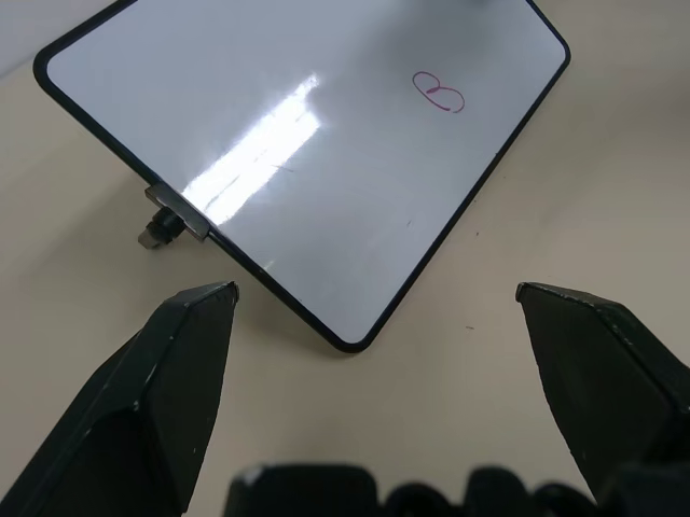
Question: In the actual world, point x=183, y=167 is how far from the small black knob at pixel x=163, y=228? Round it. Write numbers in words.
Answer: One inch

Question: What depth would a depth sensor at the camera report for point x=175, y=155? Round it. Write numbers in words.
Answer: Seven inches

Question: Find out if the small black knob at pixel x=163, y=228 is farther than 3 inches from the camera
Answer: Yep

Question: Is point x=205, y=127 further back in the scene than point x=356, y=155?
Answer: Nope

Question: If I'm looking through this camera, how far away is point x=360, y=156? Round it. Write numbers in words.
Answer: Eight inches

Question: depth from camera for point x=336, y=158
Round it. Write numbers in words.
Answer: Eight inches

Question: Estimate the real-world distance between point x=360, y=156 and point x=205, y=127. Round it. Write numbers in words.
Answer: Three inches

